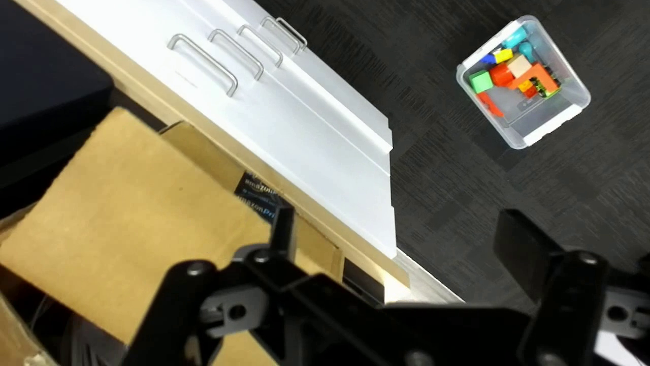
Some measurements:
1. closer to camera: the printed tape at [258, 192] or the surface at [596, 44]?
the printed tape at [258, 192]
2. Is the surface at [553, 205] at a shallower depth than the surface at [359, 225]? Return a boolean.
false
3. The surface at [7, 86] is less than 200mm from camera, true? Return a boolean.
false
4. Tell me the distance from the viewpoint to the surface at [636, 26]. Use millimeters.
1119mm
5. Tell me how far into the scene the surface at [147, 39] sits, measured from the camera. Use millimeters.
516mm
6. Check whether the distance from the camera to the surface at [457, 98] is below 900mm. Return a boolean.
false
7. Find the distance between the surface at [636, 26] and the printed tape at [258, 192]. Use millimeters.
1318mm
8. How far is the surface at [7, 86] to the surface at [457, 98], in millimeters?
1226mm
